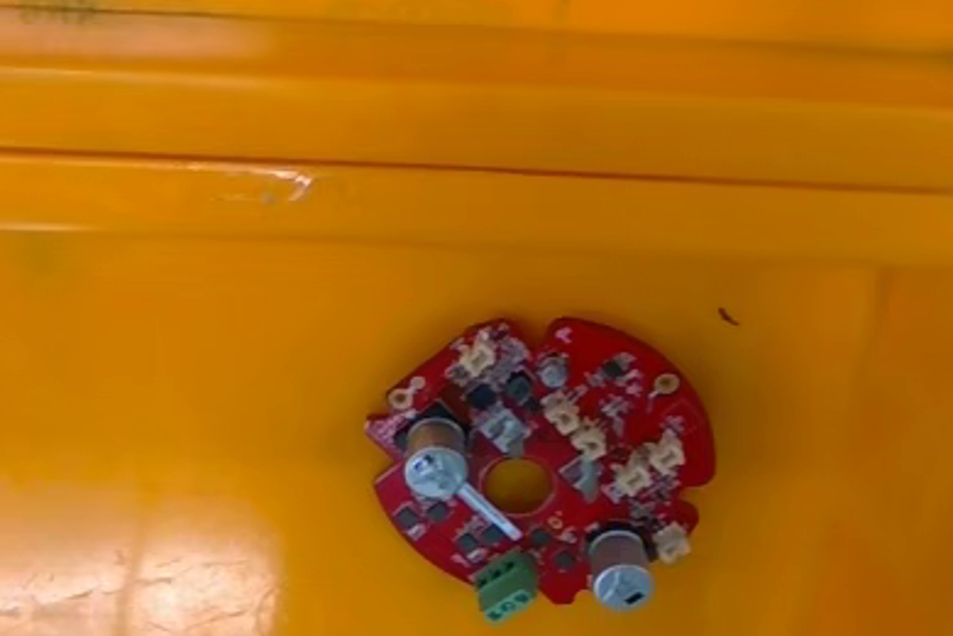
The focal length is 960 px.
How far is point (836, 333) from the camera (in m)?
0.264
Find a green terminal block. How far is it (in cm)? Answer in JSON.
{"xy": [509, 583], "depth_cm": 26.8}
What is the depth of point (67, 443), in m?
0.265
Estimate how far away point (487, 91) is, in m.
0.173
